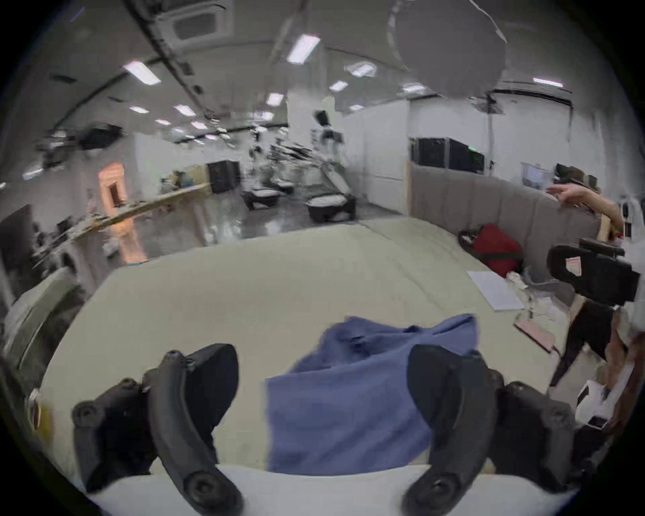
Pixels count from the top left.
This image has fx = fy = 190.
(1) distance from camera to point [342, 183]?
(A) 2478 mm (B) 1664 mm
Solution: A
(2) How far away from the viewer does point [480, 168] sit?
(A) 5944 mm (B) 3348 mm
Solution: B
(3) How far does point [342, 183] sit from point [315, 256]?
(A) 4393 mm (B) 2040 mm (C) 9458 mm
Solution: B
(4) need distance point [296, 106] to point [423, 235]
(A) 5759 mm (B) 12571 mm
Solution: A
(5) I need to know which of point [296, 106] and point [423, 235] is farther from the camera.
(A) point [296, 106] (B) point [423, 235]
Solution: A
